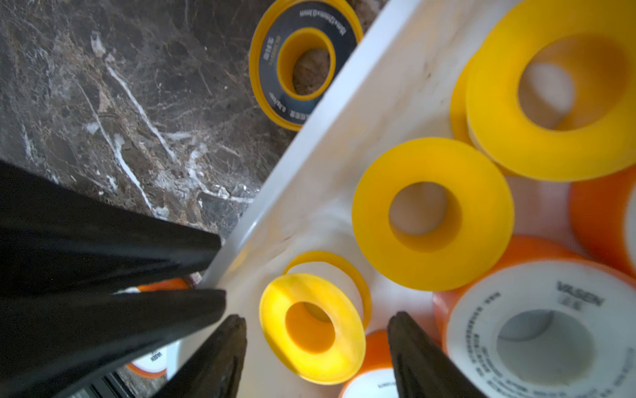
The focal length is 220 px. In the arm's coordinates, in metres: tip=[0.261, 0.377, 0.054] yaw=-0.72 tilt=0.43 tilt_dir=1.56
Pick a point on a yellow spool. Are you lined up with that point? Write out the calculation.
Yellow spool: pixel (312, 327)
Going straight down, the gripper lands at: (325, 306)
Error right in the image ≈ -0.010 m
Error up in the image ≈ -0.019 m
Image right, in the arm's axes = (cos(yaw), sin(yaw)) = (cos(-0.72), sin(-0.72)) = (0.752, -0.659)
Image up, in the arm's axes = (-sin(yaw), cos(yaw)) = (0.659, 0.752)
Move = error right × image right + error up × image up = -0.010 × (0.752, -0.659) + (-0.019) × (0.659, 0.752) = (-0.020, -0.008) m
Target = tip + move = (0.261, 0.377) + (-0.020, -0.008) = (0.241, 0.369) m
Length of the move = √((-0.020)² + (-0.008)²) = 0.022 m
Lined up (within 0.02 m)? 0.022 ≥ 0.02, so no
